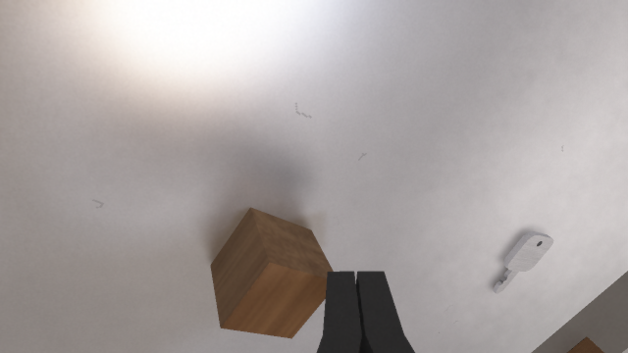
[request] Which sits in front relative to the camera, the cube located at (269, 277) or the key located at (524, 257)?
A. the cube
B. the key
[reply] A
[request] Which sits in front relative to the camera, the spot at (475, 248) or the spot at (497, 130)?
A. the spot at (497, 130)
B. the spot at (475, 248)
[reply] A
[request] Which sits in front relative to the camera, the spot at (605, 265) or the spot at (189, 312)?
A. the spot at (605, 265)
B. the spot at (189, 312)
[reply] B
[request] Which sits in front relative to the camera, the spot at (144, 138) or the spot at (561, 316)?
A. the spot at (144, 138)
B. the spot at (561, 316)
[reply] A
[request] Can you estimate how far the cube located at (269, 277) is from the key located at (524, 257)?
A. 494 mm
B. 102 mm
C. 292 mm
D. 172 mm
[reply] D
